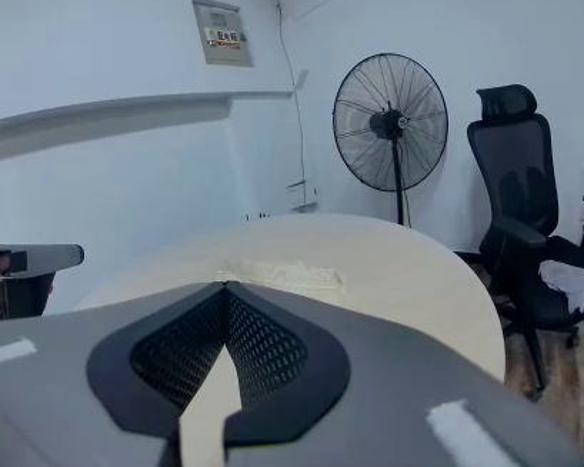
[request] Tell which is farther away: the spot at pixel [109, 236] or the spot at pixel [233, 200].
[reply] spot at pixel [233, 200]
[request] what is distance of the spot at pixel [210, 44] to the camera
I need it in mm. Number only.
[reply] 965
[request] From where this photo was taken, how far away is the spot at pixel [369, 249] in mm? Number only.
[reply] 598
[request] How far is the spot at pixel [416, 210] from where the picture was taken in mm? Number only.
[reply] 1522
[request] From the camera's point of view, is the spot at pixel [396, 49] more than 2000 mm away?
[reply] No.
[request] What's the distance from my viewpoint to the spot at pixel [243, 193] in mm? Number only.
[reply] 1521
